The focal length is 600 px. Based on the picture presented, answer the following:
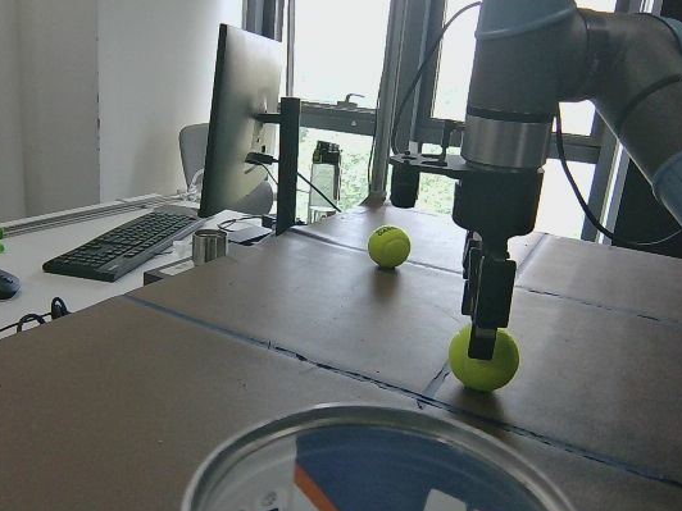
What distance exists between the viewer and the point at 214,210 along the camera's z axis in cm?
103.1

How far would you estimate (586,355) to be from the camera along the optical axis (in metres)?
0.709

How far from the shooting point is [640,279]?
1.026 metres

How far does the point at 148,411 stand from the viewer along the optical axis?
0.507 metres

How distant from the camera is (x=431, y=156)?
55.2cm

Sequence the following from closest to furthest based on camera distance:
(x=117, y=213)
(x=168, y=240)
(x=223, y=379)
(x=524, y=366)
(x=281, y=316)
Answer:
(x=223, y=379) → (x=524, y=366) → (x=281, y=316) → (x=168, y=240) → (x=117, y=213)

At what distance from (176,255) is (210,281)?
422 millimetres

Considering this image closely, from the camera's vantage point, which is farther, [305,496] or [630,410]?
[630,410]

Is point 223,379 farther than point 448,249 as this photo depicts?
No

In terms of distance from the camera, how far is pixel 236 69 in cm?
101.5

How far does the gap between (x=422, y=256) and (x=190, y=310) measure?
0.449 meters

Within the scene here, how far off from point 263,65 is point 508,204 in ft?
2.669

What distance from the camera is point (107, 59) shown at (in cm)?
217.5

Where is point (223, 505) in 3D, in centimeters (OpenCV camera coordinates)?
(-8.1, 17.1, 41.1)

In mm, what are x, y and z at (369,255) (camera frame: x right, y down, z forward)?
(46, 0, 948)

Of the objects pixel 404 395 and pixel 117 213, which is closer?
pixel 404 395

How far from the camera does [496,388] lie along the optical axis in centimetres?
59.0

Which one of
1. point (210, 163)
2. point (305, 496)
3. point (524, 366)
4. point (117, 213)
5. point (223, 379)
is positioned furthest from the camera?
point (117, 213)

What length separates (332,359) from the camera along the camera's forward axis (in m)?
0.636

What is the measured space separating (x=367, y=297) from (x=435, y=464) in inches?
14.07

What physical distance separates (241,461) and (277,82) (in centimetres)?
102.6

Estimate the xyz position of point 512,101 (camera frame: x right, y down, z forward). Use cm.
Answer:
(14.0, -12.6, 48.9)

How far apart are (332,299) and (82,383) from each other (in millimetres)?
351
